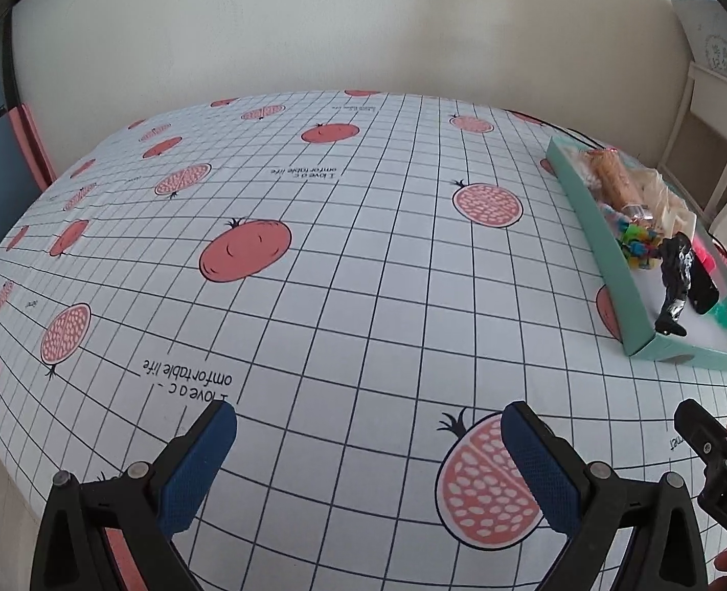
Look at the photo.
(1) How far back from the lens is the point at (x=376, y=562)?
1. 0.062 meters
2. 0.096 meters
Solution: 2.
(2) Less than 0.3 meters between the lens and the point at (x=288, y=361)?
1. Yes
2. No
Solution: 1.
